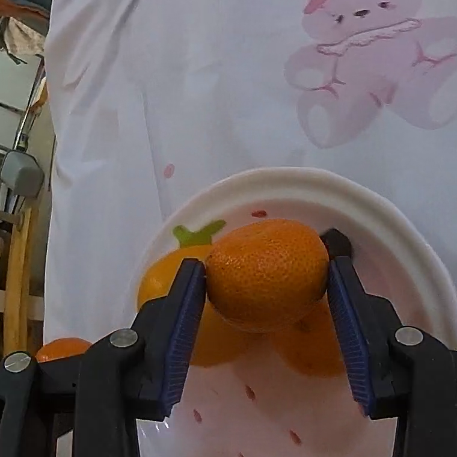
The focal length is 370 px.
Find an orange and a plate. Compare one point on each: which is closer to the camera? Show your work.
Orange: at (266, 269), depth ≈ 11.4 cm
Plate: at (269, 453), depth ≈ 15.6 cm
Compare the depths: 11.4 < 15.6
Closer: orange
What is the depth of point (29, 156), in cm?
172.2
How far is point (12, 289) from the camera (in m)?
1.176
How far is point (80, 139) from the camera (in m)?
0.296
